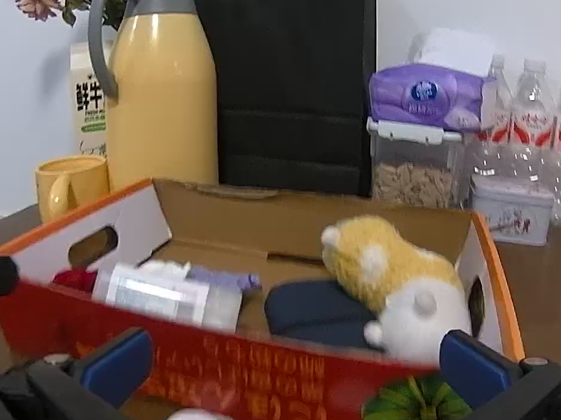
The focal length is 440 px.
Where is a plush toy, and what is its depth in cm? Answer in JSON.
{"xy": [403, 307], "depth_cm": 23.9}
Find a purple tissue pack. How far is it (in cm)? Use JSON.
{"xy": [430, 95], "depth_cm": 46.0}
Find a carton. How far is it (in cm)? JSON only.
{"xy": [311, 393], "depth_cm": 19.5}
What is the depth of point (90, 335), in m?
0.23
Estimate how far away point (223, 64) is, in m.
0.57
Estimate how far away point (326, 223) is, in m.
0.41
